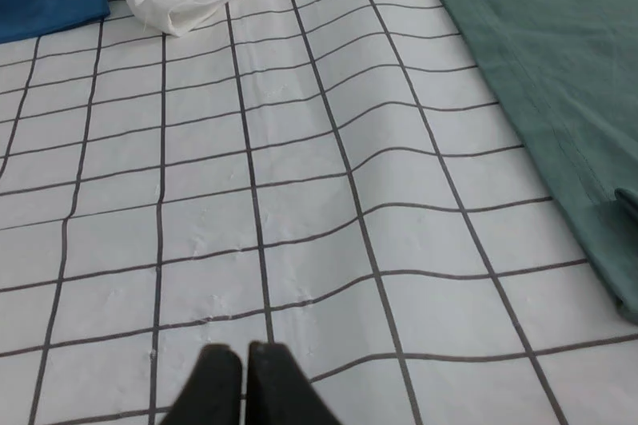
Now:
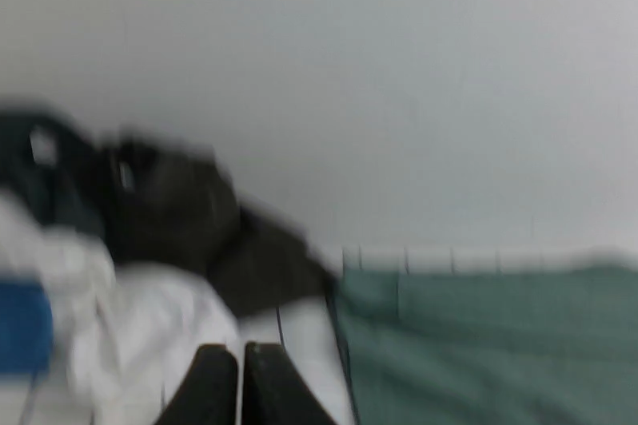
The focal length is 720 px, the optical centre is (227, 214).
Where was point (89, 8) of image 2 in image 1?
out of view
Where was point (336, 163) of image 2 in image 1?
out of view
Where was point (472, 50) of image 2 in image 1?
out of view
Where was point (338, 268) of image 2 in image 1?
out of view
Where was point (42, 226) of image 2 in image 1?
out of view
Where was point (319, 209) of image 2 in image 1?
out of view
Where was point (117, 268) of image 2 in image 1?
out of view
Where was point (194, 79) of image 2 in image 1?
out of view
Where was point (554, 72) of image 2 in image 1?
out of view
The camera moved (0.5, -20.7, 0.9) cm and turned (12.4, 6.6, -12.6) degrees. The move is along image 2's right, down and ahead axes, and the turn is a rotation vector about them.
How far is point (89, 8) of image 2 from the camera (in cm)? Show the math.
In image 1: out of view, so can't triangulate
Depth ≈ 61.6 cm
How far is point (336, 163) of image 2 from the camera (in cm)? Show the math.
In image 1: out of view, so can't triangulate
Depth ≈ 72.5 cm
